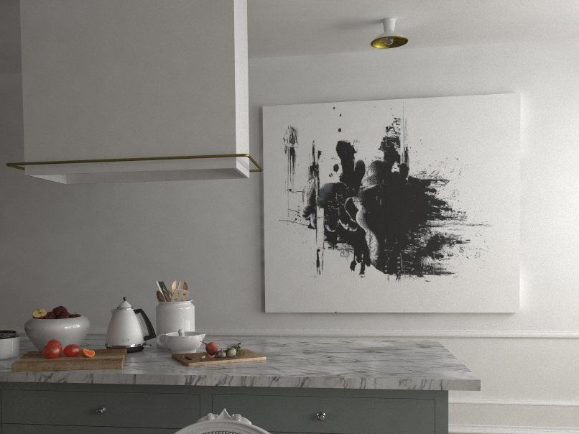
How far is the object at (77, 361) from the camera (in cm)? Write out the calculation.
Opposite edges: (13, 362), (125, 358)
Real size: about 43.9 cm
Size in pixels = sqrt((125 - 13)^2 + (362 - 358)^2) = 112 px
Focal length: about 640 px
Depth = focal length * real size / size in pixels = 640 * 43.9 / 112 = 250.9 cm
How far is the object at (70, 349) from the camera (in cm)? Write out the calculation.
Opposite edges: (42, 352), (94, 351)
Real size: about 20.1 cm
Size in pixels = sqrt((94 - 42)^2 + (352 - 351)^2) = 52 px
Depth = focal length * real size / size in pixels = 640 * 20.1 / 52 = 247.4 cm
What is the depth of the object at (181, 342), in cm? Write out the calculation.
Opposite edges: (157, 340), (205, 336)
Real size: about 20.4 cm
Size in pixels = sqrt((205 - 157)^2 + (340 - 336)^2) = 48 px
Depth = focal length * real size / size in pixels = 640 * 20.4 / 48 = 272.0 cm
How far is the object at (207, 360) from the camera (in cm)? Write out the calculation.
Opposite edges: (176, 360), (262, 355)
Real size: about 34.4 cm
Size in pixels = sqrt((262 - 176)^2 + (360 - 355)^2) = 86 px
Depth = focal length * real size / size in pixels = 640 * 34.4 / 86 = 256.0 cm
